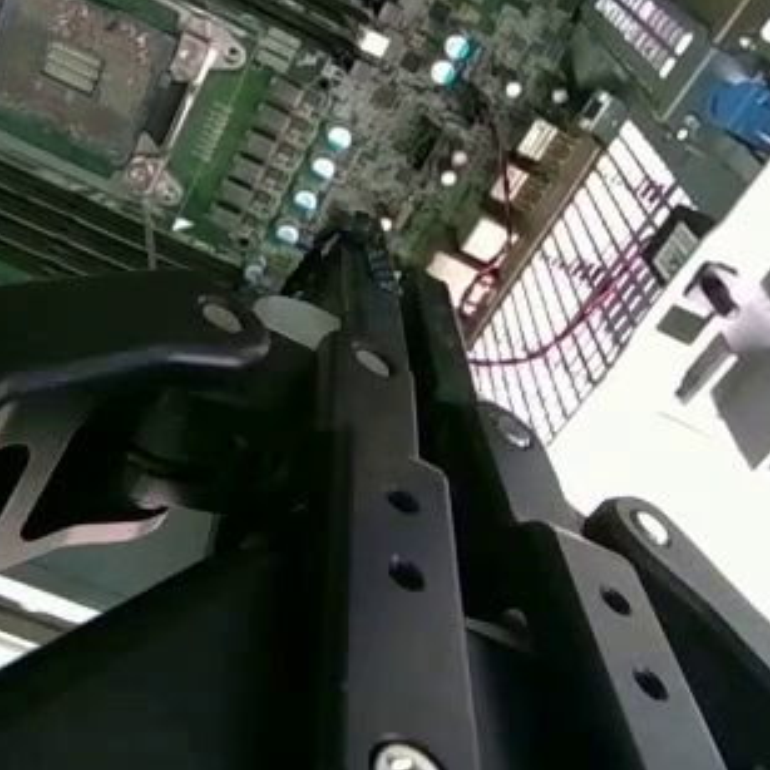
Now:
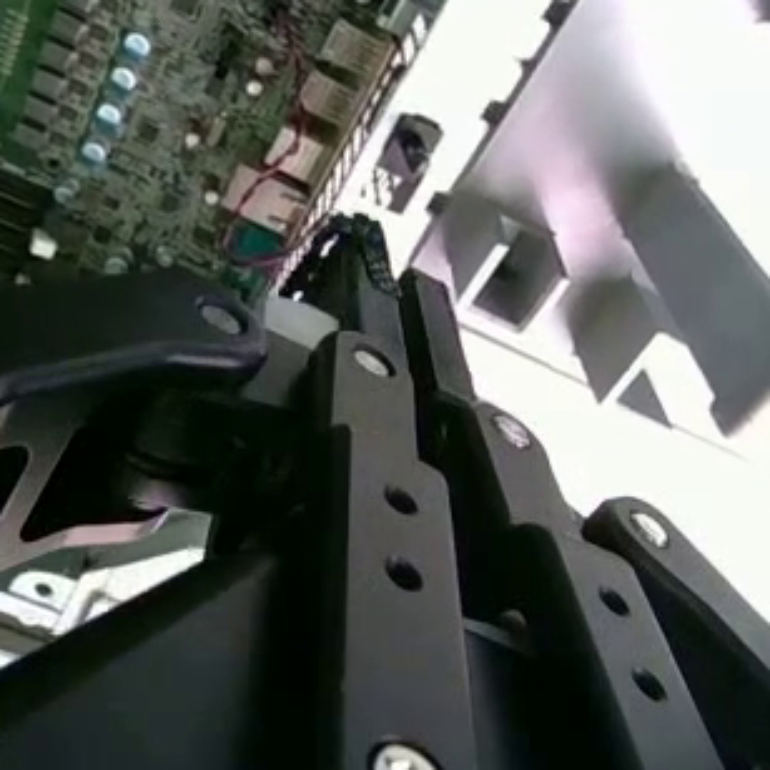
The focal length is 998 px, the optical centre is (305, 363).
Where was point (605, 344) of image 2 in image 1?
[753, 412]
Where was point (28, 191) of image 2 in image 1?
[218, 268]
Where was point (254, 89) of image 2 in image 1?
[448, 178]
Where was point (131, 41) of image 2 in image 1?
[335, 134]
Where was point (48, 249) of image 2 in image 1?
hidden
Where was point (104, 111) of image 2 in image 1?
[301, 197]
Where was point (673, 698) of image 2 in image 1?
on the gripper
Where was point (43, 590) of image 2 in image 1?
hidden
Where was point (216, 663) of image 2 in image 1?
on the gripper
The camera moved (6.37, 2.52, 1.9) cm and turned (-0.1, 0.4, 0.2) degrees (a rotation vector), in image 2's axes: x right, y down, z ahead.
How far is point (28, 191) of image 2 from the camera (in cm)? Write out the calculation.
In image 1: (218, 268)
Lens distortion: small
With the camera's turn undone = (218, 268) rotated by (0.1, -0.4, -0.2) degrees = (211, 266)
Parallax in x = 211 - 28 = 183 px
Pixels from centre = 211 - 305 = -94 px
Depth = (focal length × move right - pixels from centre × move ahead) / parallax = (998 × 6.37 - (-94) × 1.9) / 183 = (6357.26 - (-178.6)) / 183 = 6535.86 / 183 = 35.7 cm
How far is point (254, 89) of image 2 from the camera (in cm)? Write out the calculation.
In image 1: (448, 178)
Lens distortion: small
With the camera's turn undone = (448, 178) rotated by (0.1, -0.4, -0.2) degrees = (440, 176)
Parallax in x = 440 - 254 = 186 px
Pixels from centre = 440 - 305 = 135 px
Depth = (focal length × move right - pixels from centre × move ahead) / parallax = (998 × 6.37 - 135 × 1.9) / 186 = (6357.26 - 256.5) / 186 = 6100.76 / 186 = 32.8 cm
